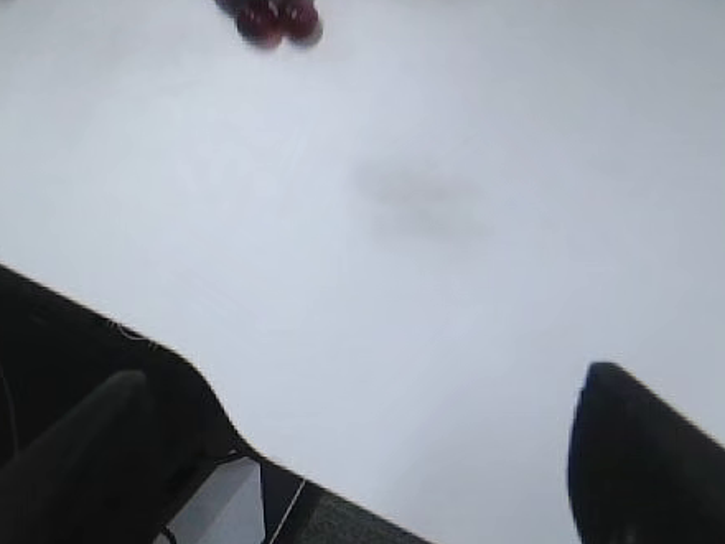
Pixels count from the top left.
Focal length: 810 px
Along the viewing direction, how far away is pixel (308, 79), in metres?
0.364m
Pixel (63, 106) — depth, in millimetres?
367mm
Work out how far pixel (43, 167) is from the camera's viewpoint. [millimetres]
367mm
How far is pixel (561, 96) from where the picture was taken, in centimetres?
36.1cm
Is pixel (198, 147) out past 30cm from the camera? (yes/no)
yes
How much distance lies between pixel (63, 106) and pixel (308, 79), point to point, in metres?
0.111m
